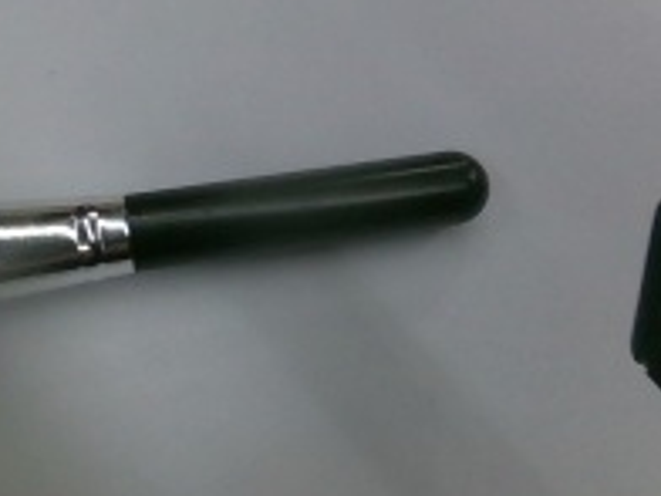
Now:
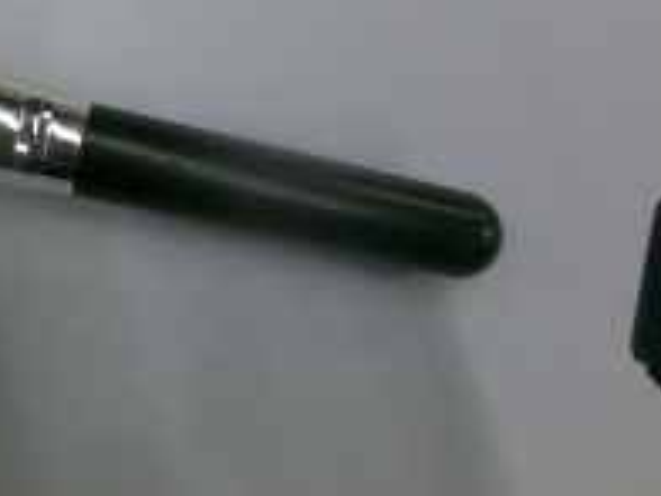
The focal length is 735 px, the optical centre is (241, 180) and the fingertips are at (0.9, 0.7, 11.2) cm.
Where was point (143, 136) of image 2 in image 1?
[173, 203]
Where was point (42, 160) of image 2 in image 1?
[102, 251]
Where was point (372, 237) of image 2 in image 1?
[380, 215]
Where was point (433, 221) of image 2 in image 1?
[423, 184]
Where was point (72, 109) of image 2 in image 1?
[111, 204]
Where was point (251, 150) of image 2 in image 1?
[260, 182]
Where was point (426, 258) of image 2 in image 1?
[429, 216]
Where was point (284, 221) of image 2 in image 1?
[306, 227]
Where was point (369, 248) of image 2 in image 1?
[372, 225]
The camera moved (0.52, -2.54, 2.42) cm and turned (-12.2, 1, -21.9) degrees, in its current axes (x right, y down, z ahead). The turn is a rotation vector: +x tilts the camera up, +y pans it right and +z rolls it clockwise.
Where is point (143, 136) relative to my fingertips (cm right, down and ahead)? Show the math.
Match in image 1: (173, 203)
Lens distortion: small
With the camera's turn undone = (173, 203) rotated by (12.2, -1, 21.9) degrees = (185, 18)
Shift in y = 18 - 136 = -118 px
Pixels from centre = 18 - 180 = -162 px
Depth = (focal length × move down - pixels from centre × move ahead) / shift = (735 × (-2.54) - (-162) × 2.42) / (-118) = (-1866.9 - (-392.04)) / (-118) = -1474.86 / (-118) = 12.5 cm
Right of the camera = (x - centre x) × depth / focal length = (143 - 241) × 12.5 / 735 = -1.7 cm
Down from the camera = (y - centre y) × depth / focal length = (136 - 180) × 12.5 / 735 = -0.7 cm
From the fingertips = (right, down, depth) - fingertips = (-1.7, -0.7, 12.5) - (0.9, 0.7, 11.2) = (-2.6, -1.4, 1.3) cm
Would the fingertips close on that exact spot? no
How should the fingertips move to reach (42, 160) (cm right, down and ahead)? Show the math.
Match in image 1: (102, 251)
Lens distortion: small
With the camera's turn undone = (102, 251) rotated by (12.2, -1, 21.9) degrees = (101, 37)
Shift in y = 37 - 160 = -123 px
Pixels from centre = 37 - 180 = -143 px
Depth = (focal length × move down - pixels from centre × move ahead) / shift = (735 × (-2.54) - (-143) × 2.42) / (-123) = (-1866.9 - (-346.06)) / (-123) = -1520.84 / (-123) = 12.4 cm
Right of the camera = (x - centre x) × depth / focal length = (42 - 241) × 12.4 / 735 = -3.4 cm
Down from the camera = (y - centre y) × depth / focal length = (160 - 180) × 12.4 / 735 = -0.3 cm
From the fingertips = (right, down, depth) - fingertips = (-3.4, -0.3, 12.4) - (0.9, 0.7, 11.2) = (-4.3, -1.0, 1.2) cm
Would the fingertips close on that exact spot? maybe
